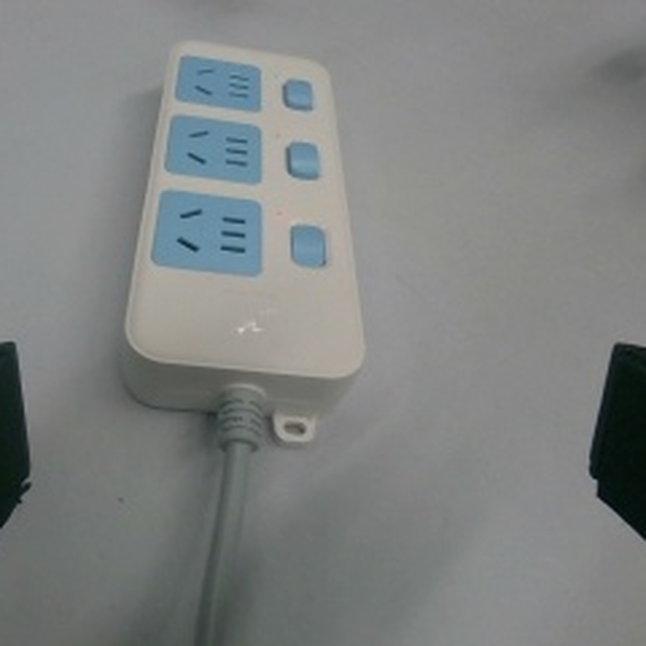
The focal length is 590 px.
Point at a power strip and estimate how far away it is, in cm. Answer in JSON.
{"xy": [240, 318], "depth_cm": 17.7}
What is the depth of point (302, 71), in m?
0.259
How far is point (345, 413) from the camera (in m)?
0.197
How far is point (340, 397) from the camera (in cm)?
18.0
